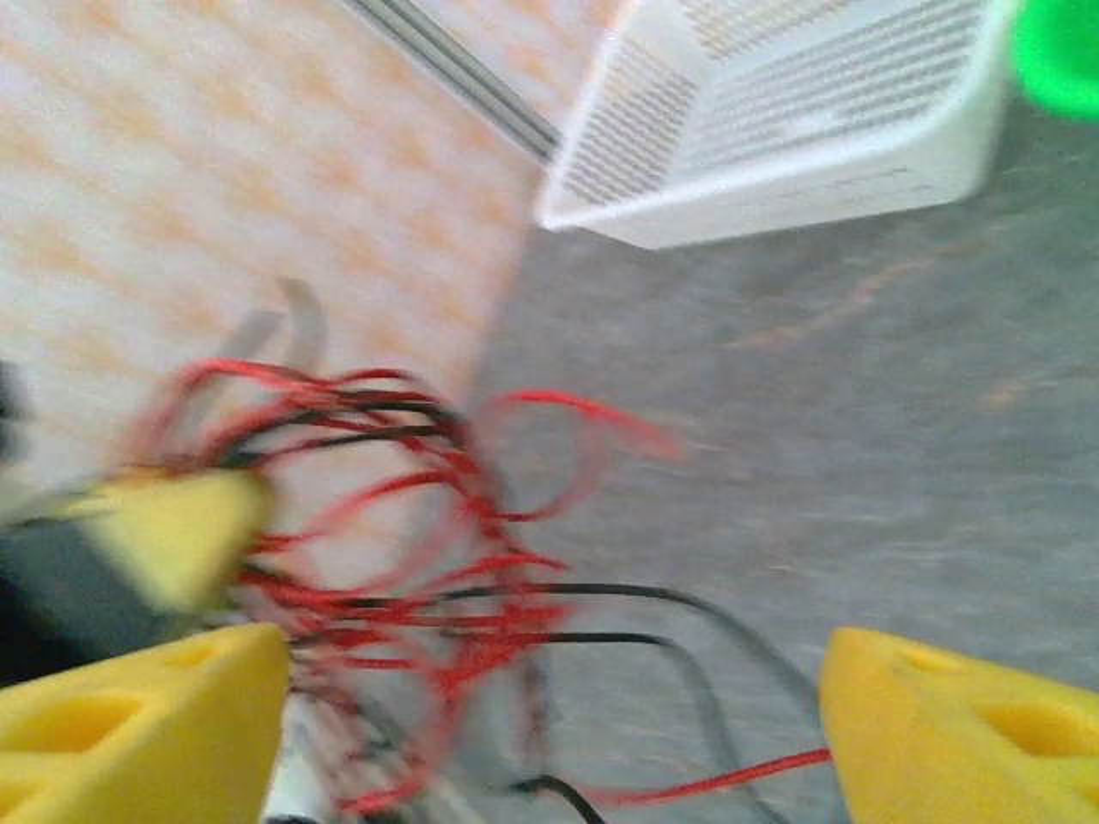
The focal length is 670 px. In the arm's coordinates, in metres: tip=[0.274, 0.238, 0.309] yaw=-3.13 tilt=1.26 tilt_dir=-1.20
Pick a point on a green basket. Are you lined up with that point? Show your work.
Green basket: pixel (1058, 30)
Going straight down, the gripper lands: right of the image
Error right in the image ≈ 0.122 m (measured in the arm's xy plane; from this camera angle, the point appears left of the landing spot)
Error up in the image ≈ 0.285 m
Image right, in the arm's axes = (cos(yaw), sin(yaw)) = (cos(-3.13), sin(-3.13)) = (-1.000, -0.012)
Image up, in the arm's axes = (-sin(yaw), cos(yaw)) = (0.012, -1.000)
Move = error right * image right + error up * image up = 0.122 * (-1.000, -0.012) + 0.285 * (0.012, -1.000) = (-0.119, -0.286) m
Goal = tip + move = (0.274, 0.238) + (-0.119, -0.286) = (0.155, -0.048) m
Distance to move = sqrt((-0.119)^2 + (-0.286)^2) = 0.310 m
Lined up (within 0.02 m)? 0.310 >= 0.02, so no
